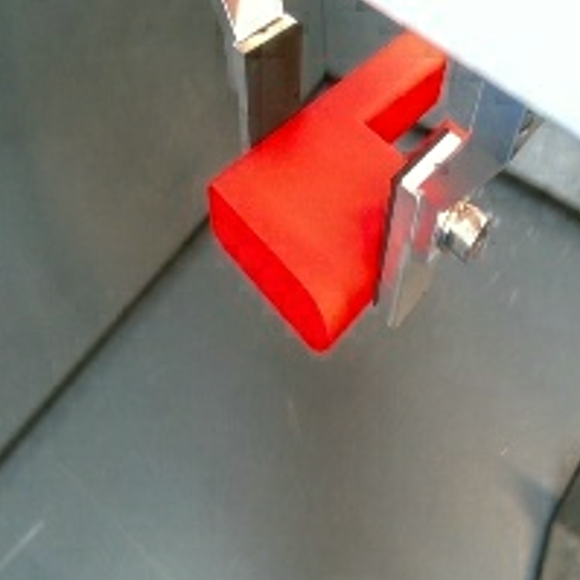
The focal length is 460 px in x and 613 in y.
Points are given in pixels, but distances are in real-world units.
distance from the point at <456, 182> to the point at <115, 234> is roughly 172 mm
Between the point at <421, 450> and the point at <456, 182>, the more distant from the lens is the point at <421, 450>.
Relative to the camera, the point at <83, 257> sits at a depth of 217 mm.
As the crow flies, the point at <397, 115> to the point at <301, 362> is 98 mm.
